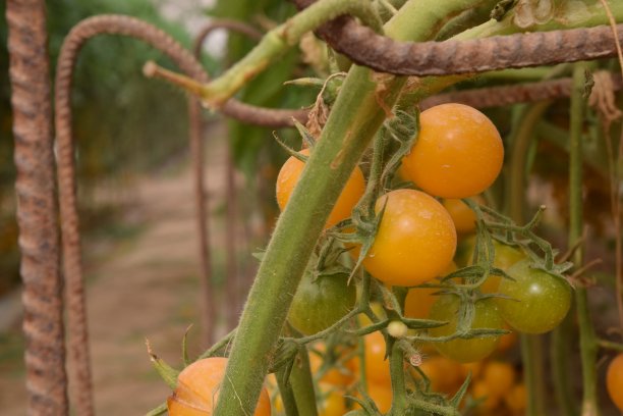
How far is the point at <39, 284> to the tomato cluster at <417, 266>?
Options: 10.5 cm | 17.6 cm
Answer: 17.6 cm
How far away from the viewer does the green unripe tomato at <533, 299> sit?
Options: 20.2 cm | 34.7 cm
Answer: 34.7 cm
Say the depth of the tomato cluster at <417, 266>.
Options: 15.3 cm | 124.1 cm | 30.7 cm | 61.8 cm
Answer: 30.7 cm
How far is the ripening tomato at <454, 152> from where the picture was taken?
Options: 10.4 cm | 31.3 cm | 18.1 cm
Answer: 31.3 cm
